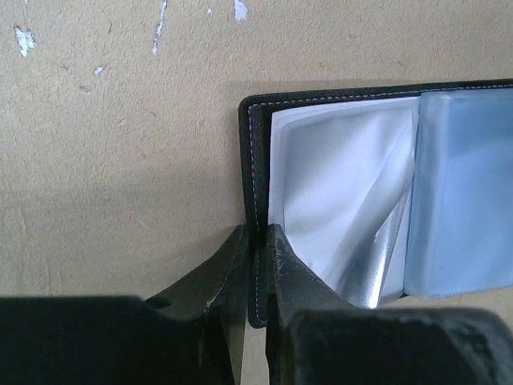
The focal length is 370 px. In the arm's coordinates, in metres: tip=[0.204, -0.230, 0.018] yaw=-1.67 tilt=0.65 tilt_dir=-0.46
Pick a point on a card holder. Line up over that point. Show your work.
Card holder: pixel (372, 125)
Going straight down, the gripper lands at: (255, 226)
Offset right in the image: about 0.048 m
Offset up in the image: about 0.043 m
Image right, in the arm's axes = (cos(yaw), sin(yaw)) = (cos(-1.67), sin(-1.67)) = (-0.099, -0.995)
Image up, in the arm's axes = (-sin(yaw), cos(yaw)) = (0.995, -0.099)
Move = offset right * image right + offset up * image up = 0.048 * (-0.099, -0.995) + 0.043 * (0.995, -0.099) = (0.038, -0.052) m
Target = tip + move = (0.204, -0.230) + (0.038, -0.052) = (0.242, -0.282) m
Distance to move = sqrt(0.038^2 + (-0.052)^2) = 0.064 m
Lined up to begin with (within 0.02 m)? 0.064 >= 0.02, so no
